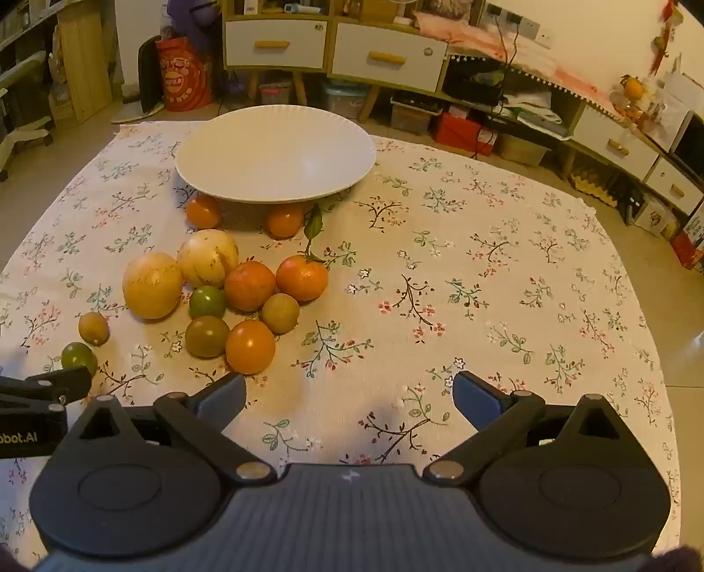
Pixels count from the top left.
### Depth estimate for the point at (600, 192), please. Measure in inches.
42.6 inches

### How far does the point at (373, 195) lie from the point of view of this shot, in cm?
32.6 centimeters

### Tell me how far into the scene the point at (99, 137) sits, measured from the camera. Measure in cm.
97.1 centimeters

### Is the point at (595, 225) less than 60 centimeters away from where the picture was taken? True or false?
True

